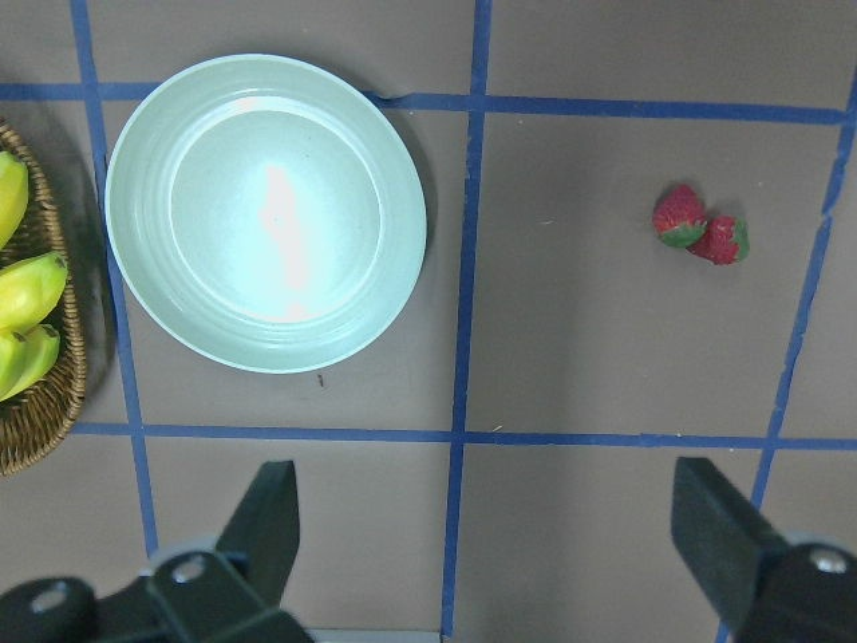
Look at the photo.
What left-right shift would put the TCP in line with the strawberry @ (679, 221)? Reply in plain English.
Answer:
The side-to-side move that centers the gripper on the strawberry @ (679, 221) is 13.2 centimetres to the right.
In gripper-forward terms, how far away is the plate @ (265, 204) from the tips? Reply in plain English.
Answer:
The gripper's remaining advance to be level with the plate @ (265, 204) is 25.7 centimetres.
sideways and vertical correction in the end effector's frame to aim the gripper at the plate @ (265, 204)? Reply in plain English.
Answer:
The in-plane displacement from the gripper axis to the plate @ (265, 204) amounts to 12.8 centimetres to the left and 6.1 centimetres up.
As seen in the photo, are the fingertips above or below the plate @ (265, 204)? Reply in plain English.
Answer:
In the photo, the fingertips are below the plate @ (265, 204).
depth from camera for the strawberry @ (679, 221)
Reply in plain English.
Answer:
The scene depth at the strawberry @ (679, 221) is 38.8 centimetres.
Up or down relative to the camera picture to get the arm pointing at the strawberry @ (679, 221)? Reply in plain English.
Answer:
In the camera picture, the vertical way to aim at the strawberry @ (679, 221) is up.
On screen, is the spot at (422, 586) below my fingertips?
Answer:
Yes.
